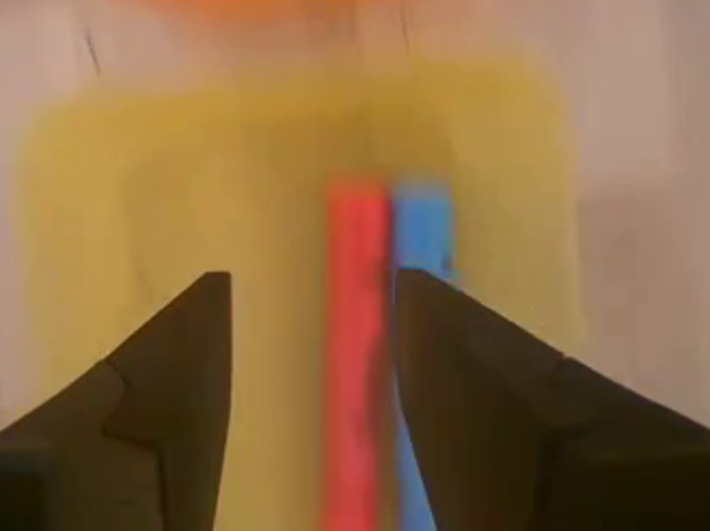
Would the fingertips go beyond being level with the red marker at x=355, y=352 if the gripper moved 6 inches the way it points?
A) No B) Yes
B
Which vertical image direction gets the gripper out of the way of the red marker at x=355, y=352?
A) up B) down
A
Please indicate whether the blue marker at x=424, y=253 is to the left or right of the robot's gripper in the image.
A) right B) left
A
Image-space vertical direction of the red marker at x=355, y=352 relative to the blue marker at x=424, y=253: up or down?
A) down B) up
A
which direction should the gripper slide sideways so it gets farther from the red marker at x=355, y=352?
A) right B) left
B
